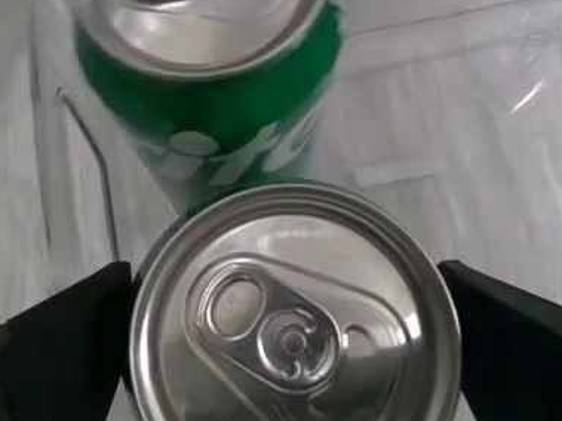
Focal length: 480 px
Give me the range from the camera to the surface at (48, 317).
About 2.9 inches
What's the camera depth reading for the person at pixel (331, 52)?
Not in the image
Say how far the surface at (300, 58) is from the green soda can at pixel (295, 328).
About 2.1 inches
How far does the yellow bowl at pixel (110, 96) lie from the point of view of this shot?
Yellow bowl not found
